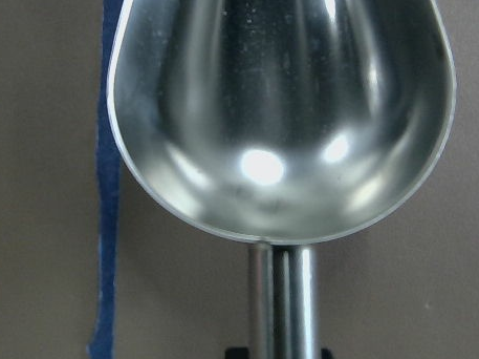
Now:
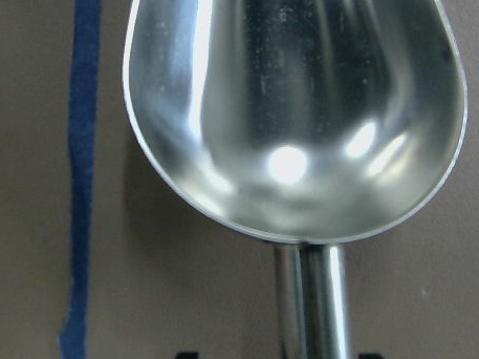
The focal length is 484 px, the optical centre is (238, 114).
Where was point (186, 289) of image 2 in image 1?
[205, 302]
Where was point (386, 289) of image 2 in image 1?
[391, 303]
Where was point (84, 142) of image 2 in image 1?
[111, 165]
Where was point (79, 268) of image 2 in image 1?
[106, 282]
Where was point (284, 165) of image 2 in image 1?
moved
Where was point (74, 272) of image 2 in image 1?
[102, 286]
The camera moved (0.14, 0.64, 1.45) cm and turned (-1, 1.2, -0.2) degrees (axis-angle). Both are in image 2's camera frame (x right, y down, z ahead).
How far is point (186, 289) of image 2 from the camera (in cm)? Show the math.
Same point in image 1: (205, 302)
Lens distortion: small
Without the rotation = (205, 302) rotated by (1, -1.2, 0.2) degrees = (194, 293)
Parallax in x = 194 - 186 = 8 px, too small to triangulate
Estimated depth ~ 16.9 cm
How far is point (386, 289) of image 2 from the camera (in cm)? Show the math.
Same point in image 1: (391, 303)
Lens distortion: small
Without the rotation = (391, 303) rotated by (1, -1.2, 0.2) degrees = (378, 293)
Parallax in x = 378 - 386 = -8 px, too small to triangulate
Estimated depth ~ 17.3 cm
